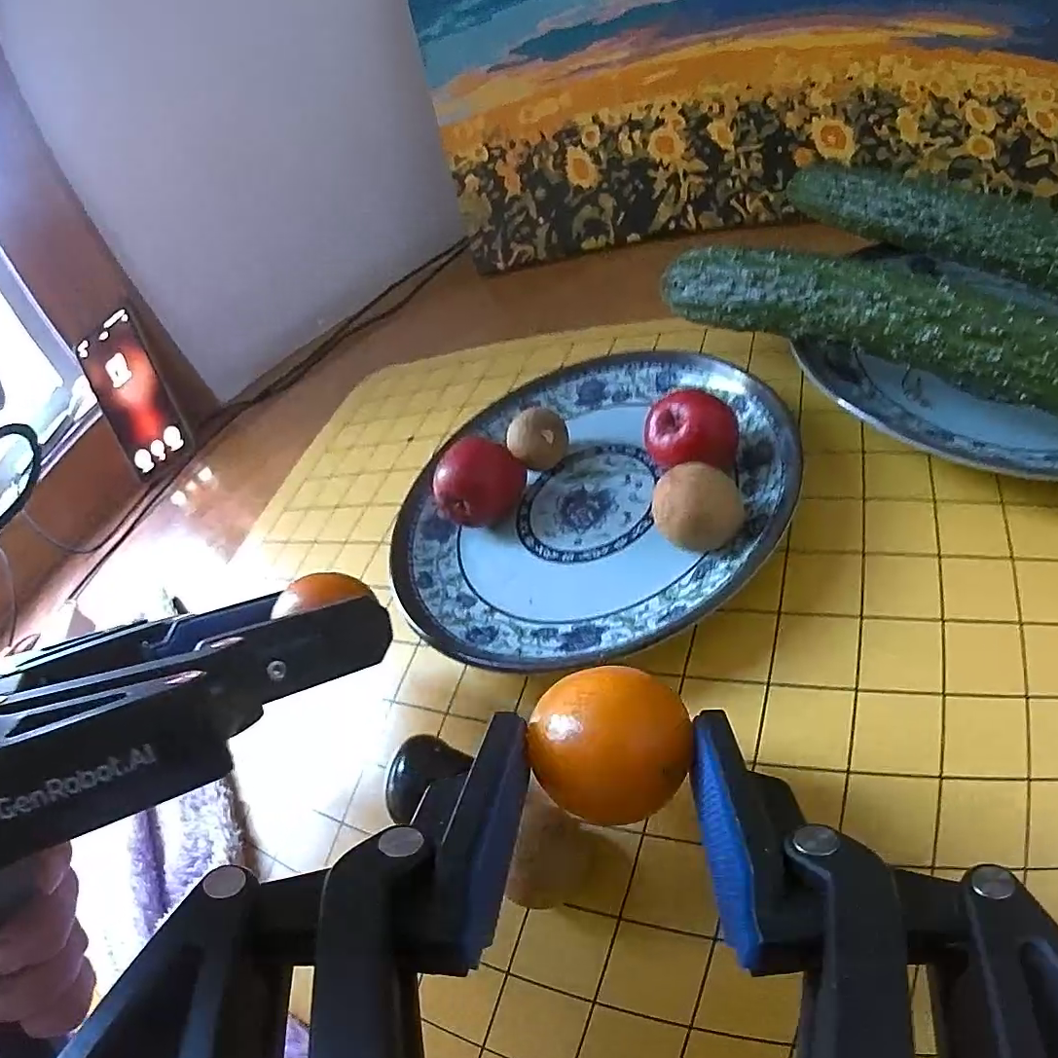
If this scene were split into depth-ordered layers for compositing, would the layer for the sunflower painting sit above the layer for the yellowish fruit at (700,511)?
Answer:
no
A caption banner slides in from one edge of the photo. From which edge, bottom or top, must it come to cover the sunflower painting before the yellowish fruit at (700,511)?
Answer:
top
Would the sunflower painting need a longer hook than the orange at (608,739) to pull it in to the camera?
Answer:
yes
